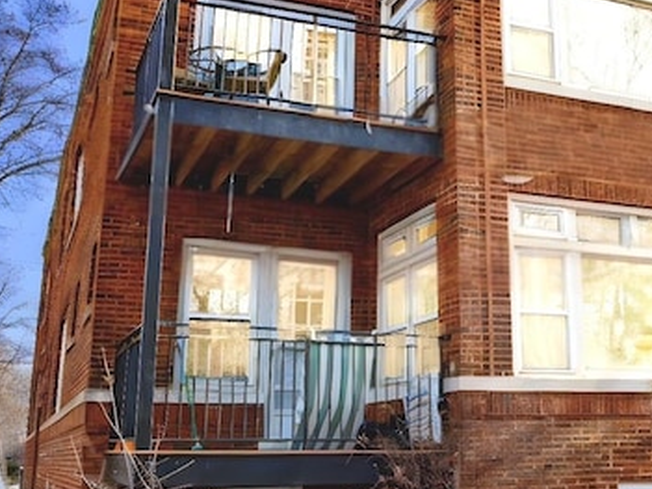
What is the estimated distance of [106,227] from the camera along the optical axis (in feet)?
33.6

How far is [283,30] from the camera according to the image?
11427 mm

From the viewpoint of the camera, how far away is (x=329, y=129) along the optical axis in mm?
9075

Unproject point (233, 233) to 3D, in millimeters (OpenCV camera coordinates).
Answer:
(-1049, -136, 10655)

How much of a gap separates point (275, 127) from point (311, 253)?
243cm

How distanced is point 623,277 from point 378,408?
2983 mm

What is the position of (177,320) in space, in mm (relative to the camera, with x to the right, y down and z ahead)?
(-1586, 810, 10193)

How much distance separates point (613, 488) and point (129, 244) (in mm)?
5654

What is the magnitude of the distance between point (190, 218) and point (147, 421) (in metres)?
3.32

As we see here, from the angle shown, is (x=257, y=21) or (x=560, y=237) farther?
(x=257, y=21)

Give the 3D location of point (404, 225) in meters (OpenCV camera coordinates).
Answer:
(0.87, -0.21, 10.22)

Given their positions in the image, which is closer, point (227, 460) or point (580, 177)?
point (227, 460)

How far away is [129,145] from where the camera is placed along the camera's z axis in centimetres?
1004

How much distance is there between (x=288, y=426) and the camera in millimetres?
9997

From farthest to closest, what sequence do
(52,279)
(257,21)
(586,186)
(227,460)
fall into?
1. (52,279)
2. (257,21)
3. (586,186)
4. (227,460)

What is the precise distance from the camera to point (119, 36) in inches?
417

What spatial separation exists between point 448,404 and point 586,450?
1.43 meters

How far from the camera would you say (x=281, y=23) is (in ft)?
37.3

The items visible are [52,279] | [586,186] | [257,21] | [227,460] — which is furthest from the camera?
[52,279]

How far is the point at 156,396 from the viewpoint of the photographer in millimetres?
9791

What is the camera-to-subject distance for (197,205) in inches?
418

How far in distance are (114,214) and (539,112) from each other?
4.74 meters
